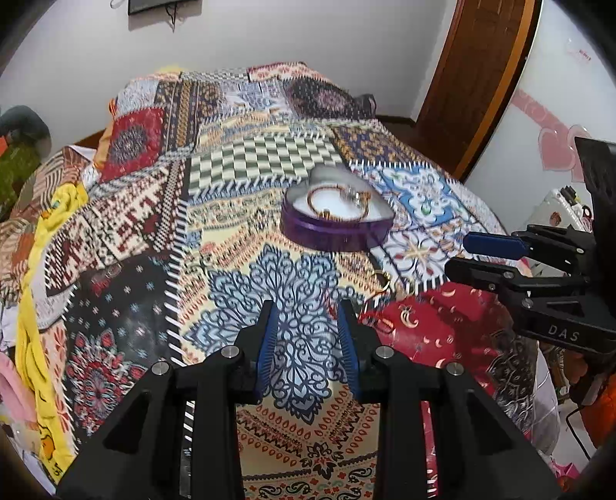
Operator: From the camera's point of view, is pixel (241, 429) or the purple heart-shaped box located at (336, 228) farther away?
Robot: The purple heart-shaped box located at (336, 228)
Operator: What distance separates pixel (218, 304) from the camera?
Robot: 0.164 m
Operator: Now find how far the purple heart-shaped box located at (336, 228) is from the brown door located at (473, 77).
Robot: 2.057 m
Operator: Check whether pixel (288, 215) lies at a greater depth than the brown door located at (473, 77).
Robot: Nope
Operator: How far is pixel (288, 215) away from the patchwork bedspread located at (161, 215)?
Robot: 0.143 m
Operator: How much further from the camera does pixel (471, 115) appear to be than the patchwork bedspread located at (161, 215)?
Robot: 1.083 m
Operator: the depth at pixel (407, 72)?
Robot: 1.473 m
